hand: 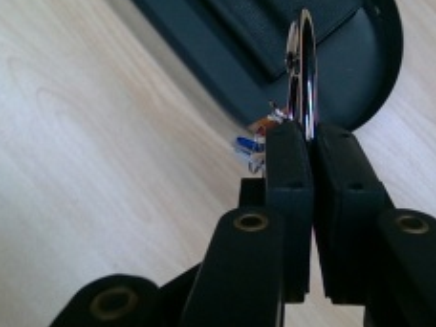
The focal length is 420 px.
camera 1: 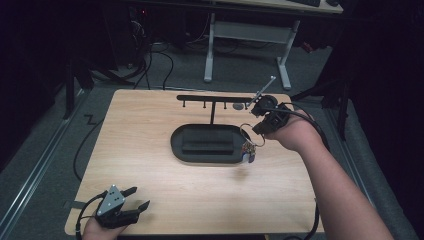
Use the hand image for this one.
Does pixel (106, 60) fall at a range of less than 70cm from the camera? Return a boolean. true
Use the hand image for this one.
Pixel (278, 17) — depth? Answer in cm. 31.7cm
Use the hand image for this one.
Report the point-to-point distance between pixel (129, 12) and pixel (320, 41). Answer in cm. 14.7cm
